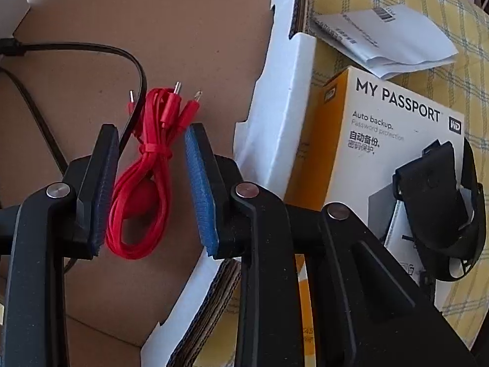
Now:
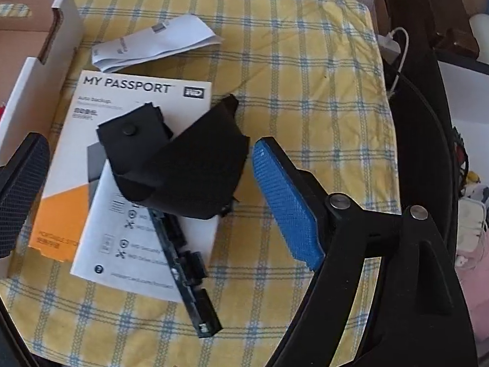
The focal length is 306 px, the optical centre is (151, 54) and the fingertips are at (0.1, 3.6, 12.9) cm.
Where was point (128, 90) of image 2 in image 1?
[406, 111]
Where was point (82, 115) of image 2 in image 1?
[362, 144]
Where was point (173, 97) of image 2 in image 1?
[442, 129]
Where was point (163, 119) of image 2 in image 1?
[454, 167]
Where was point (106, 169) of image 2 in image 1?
[394, 229]
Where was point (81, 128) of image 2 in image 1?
[361, 166]
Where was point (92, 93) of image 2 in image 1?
[369, 110]
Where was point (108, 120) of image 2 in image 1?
[408, 163]
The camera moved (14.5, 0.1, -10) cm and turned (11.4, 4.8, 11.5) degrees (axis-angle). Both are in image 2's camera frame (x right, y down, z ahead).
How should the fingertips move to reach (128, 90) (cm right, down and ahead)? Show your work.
In image 1: (406, 111)
Lens distortion: too large to triangulate
Depth by eye ≈ 22.1 cm
Right of the camera = (x - centre x) * depth / focal length = (128 - 151) * 22.1 / 306 = -1.7 cm
Down from the camera = (y - centre y) * depth / focal length = (90 - 54) * 22.1 / 306 = 2.6 cm
Offset = (right, down, depth) - fingertips = (-1.7, 2.6, 22.1) - (0.1, 3.6, 12.9) = (-1.8, -1.0, 9.2) cm
Would closing now pinch that exact spot? no
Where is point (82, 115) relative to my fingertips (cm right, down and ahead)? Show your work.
In image 1: (362, 144)
Lens distortion: too large to triangulate
Depth by eye ≈ 21.1 cm
Right of the camera ≈ -4.9 cm
Down from the camera ≈ 4.3 cm
Offset = (right, down, depth) - fingertips = (-4.9, 4.3, 21.1) - (0.1, 3.6, 12.9) = (-5.0, 0.7, 8.2) cm
Would closing now pinch that exact spot? no
